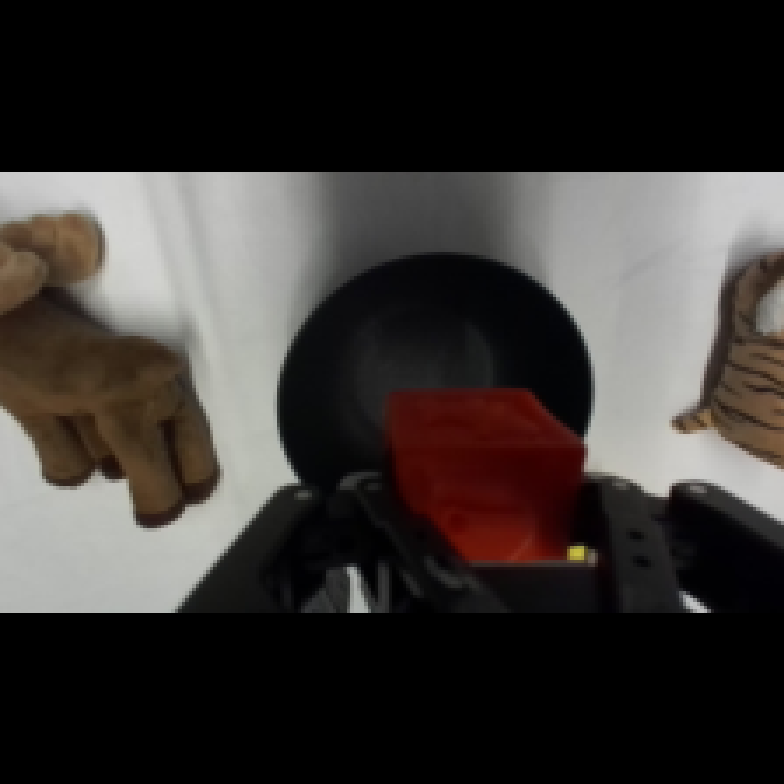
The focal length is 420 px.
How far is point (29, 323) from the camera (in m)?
0.232
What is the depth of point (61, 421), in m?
0.265
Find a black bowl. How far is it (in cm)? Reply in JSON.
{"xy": [446, 320], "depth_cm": 27.5}
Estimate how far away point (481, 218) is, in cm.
25.8
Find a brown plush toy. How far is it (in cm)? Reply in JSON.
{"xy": [85, 397], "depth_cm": 23.6}
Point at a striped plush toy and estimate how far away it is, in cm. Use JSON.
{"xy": [747, 407], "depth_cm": 26.6}
